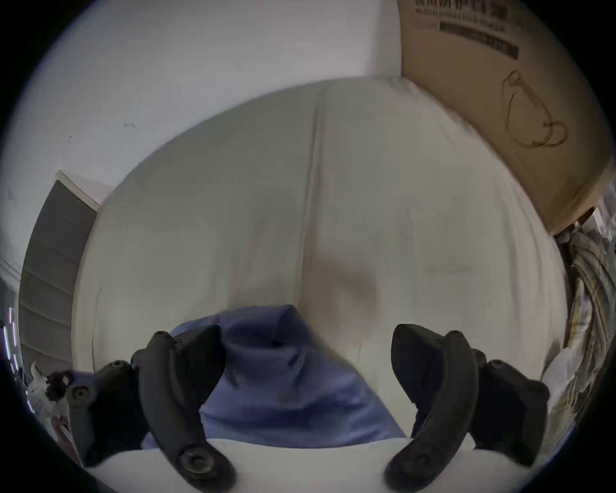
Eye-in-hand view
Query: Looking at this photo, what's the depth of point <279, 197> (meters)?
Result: 0.181 meters
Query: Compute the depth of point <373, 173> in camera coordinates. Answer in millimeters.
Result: 172 millimeters
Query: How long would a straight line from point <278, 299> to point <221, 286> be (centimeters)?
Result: 5.8 centimeters
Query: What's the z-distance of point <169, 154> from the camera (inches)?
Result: 13.3 inches
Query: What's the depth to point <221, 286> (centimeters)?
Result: 15.2 centimeters
